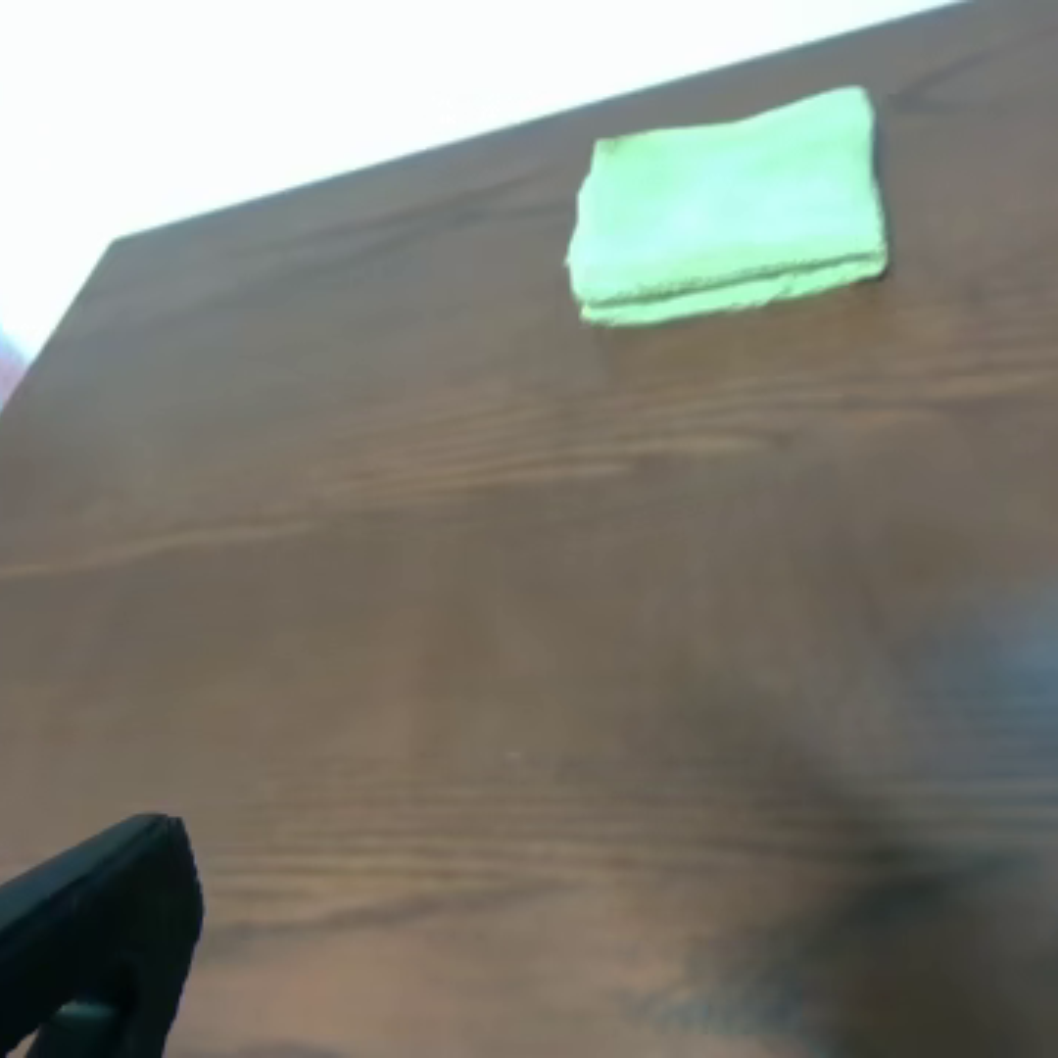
Question: please estimate depth for the yellow-green terry cloth at [727, 210]
Answer: around 47.8 centimetres

Question: How broad is the yellow-green terry cloth at [727, 210]?
Answer: around 15.3 centimetres

